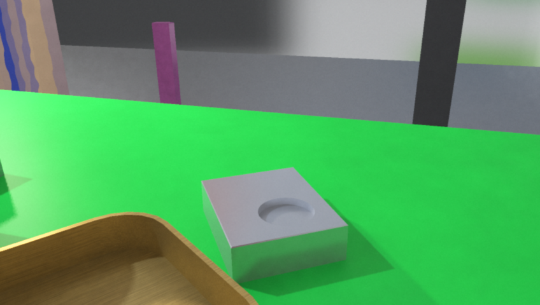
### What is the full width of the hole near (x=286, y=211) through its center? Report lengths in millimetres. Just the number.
32

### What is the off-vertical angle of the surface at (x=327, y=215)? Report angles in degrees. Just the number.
90

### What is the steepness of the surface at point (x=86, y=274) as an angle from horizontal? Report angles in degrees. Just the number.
0

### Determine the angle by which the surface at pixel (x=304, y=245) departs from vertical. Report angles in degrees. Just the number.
0

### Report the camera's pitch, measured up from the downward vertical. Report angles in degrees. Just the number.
68

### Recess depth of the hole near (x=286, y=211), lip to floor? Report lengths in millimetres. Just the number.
5

